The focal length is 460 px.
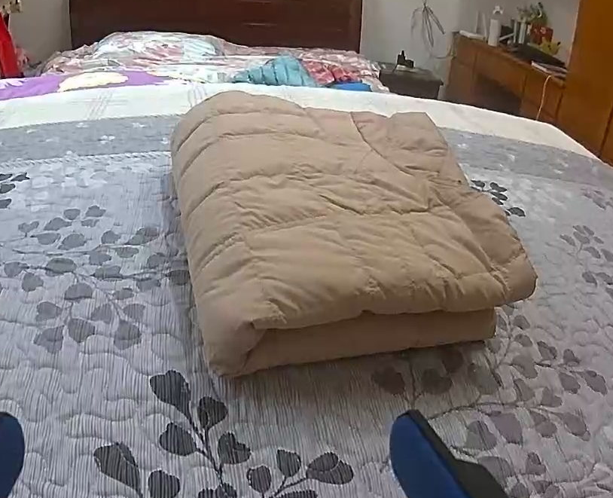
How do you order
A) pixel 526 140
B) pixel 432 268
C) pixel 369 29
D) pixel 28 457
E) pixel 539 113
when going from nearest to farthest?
pixel 28 457 < pixel 432 268 < pixel 526 140 < pixel 539 113 < pixel 369 29

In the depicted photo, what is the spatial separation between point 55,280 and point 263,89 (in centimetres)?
59.1

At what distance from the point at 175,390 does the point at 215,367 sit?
30 millimetres

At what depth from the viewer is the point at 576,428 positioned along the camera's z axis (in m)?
0.283

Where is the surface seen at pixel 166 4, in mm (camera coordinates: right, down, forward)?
(-780, -1528, 2475)

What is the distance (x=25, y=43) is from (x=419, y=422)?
10.383ft

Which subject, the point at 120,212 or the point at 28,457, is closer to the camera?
the point at 28,457

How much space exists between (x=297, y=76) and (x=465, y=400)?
1484 millimetres

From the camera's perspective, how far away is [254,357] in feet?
0.887

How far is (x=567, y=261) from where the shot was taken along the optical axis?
1.510 feet

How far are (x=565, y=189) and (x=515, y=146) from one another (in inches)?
5.50

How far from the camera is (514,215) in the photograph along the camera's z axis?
53.0cm

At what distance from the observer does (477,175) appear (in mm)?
605

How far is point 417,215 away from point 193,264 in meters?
0.162

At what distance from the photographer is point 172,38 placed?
7.706ft

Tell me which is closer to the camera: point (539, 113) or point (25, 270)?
point (25, 270)

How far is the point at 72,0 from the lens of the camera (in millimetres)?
2307

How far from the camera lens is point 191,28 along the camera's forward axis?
258.1cm

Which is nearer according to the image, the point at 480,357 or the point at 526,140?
the point at 480,357

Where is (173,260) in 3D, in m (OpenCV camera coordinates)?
(-0.109, 0.009, 0.371)

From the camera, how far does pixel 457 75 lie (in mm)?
2975

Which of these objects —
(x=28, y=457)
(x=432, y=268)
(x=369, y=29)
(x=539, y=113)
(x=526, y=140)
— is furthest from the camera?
(x=369, y=29)

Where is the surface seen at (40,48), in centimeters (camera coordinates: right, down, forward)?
(-161.3, -134.3, 240.1)
